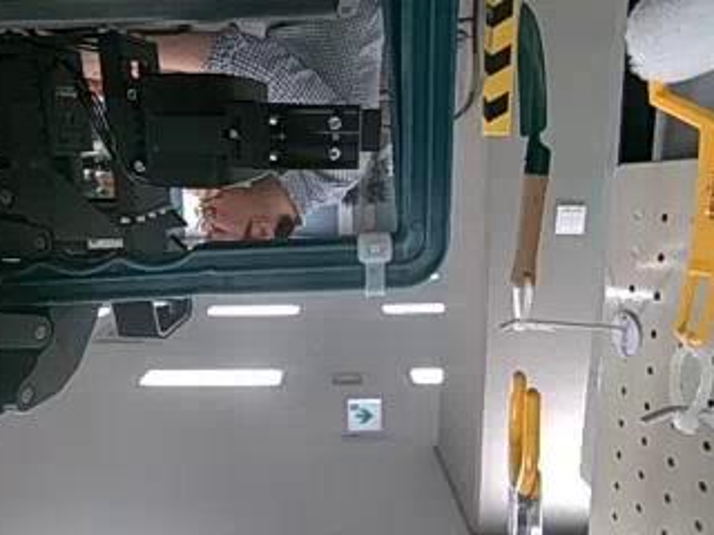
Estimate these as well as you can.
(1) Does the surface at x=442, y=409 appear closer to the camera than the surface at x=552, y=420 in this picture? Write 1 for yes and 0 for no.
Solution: 0
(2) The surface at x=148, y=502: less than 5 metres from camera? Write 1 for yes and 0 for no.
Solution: 1
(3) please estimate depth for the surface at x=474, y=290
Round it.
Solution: 2.3 metres.
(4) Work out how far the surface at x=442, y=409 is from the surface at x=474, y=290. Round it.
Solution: 1.0 metres.
